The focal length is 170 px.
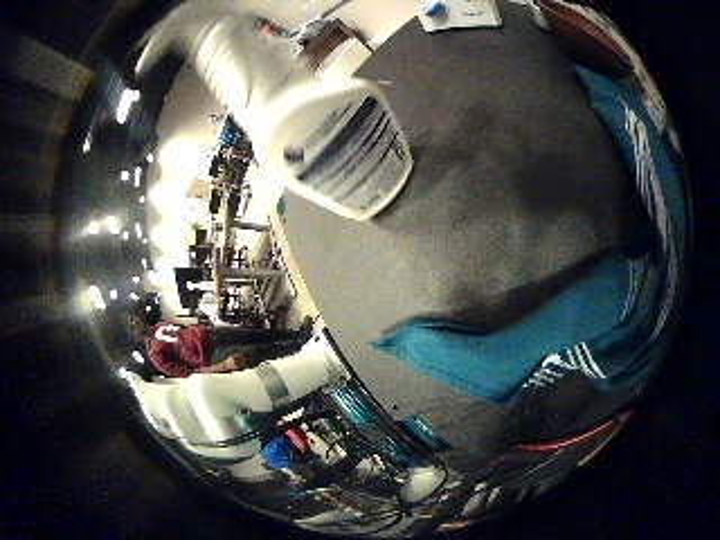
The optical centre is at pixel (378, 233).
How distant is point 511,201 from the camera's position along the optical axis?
0.136 metres

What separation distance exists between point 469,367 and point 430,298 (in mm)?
85

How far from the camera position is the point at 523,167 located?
0.432 feet

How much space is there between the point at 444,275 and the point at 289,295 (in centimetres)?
214.3

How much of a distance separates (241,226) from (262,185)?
4.222 ft

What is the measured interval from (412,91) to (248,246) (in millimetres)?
3837

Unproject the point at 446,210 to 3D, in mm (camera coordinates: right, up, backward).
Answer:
(68, 19, -171)

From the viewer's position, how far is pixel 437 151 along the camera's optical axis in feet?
0.612

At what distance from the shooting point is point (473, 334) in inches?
4.93

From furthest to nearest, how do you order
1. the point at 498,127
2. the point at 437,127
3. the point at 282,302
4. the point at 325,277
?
1. the point at 282,302
2. the point at 325,277
3. the point at 437,127
4. the point at 498,127

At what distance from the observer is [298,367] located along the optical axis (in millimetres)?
263

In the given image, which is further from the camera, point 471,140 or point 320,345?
point 320,345

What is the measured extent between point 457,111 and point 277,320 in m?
2.708

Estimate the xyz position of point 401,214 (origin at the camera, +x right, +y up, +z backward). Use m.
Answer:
(0.023, 0.016, -0.201)

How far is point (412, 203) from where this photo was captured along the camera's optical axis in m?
0.195

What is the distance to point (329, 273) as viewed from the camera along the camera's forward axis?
0.255 m

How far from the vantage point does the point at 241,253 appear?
2784mm

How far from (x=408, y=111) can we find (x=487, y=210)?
18.4cm

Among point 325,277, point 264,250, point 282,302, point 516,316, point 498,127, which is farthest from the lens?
point 264,250

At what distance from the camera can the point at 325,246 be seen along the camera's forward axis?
270 mm

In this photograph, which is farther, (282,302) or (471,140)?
(282,302)

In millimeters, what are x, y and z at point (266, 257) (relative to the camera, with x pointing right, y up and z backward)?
(-1769, -454, -2243)

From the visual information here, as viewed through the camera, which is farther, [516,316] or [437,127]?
[437,127]
